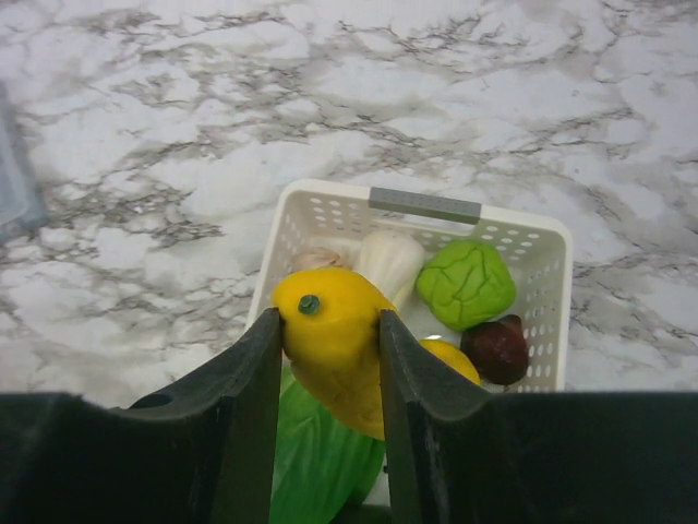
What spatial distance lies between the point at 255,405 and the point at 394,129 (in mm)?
368

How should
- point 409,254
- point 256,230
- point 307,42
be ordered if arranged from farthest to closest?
point 307,42
point 256,230
point 409,254

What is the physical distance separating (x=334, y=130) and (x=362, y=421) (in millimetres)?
321

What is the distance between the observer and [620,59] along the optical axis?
1.388 ft

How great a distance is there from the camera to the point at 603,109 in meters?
0.41

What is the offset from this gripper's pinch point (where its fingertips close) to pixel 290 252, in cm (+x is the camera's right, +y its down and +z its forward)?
(-4.2, -2.9, 19.1)

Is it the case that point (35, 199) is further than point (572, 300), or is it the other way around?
point (35, 199)

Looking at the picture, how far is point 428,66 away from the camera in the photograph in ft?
1.43

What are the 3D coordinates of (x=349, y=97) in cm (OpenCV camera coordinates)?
(-0.2, -16.8, 43.1)

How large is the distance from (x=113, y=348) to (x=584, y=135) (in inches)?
18.71

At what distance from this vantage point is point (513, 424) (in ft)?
0.12

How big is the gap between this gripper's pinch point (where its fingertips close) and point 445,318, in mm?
184

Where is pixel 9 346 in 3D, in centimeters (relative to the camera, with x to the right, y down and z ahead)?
(-31.1, 7.5, 38.4)

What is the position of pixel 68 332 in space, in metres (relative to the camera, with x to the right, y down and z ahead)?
(-0.257, 0.062, 0.384)

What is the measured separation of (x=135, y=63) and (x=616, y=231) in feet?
1.69

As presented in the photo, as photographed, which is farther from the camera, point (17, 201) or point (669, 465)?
point (17, 201)

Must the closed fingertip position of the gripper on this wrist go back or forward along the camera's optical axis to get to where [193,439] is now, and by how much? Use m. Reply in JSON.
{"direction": "back", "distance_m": 0.091}

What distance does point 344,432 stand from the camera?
0.28 meters

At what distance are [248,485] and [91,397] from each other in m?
0.35

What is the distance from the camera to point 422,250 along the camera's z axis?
330mm

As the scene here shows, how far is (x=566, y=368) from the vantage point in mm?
347

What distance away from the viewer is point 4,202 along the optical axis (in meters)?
0.38

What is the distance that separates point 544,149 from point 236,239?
302 millimetres

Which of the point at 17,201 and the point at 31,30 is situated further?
the point at 31,30

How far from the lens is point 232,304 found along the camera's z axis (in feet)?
1.25

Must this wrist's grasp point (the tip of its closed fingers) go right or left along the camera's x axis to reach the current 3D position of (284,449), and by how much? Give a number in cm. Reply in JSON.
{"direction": "left", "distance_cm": 3.7}

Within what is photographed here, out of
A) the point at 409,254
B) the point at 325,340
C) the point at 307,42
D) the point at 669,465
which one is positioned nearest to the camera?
the point at 669,465
